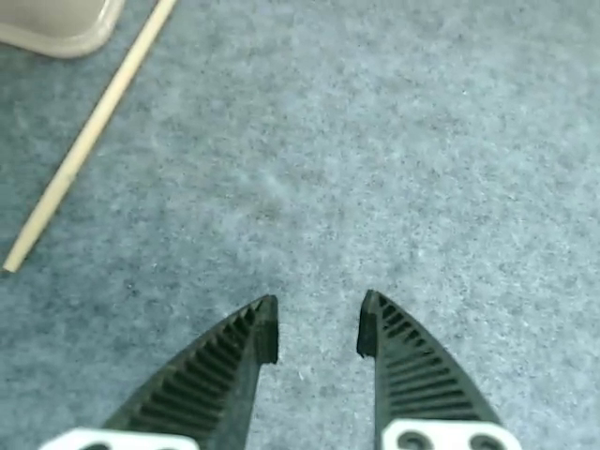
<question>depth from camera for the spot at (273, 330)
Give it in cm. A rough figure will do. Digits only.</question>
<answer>12</answer>
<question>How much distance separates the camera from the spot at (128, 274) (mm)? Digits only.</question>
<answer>151</answer>
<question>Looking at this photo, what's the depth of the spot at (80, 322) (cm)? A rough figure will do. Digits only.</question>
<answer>14</answer>
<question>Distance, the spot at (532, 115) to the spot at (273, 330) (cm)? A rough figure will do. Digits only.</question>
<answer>17</answer>
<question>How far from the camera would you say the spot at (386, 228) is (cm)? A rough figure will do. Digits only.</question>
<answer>18</answer>
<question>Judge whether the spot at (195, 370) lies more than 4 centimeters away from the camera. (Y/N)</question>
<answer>Y.</answer>
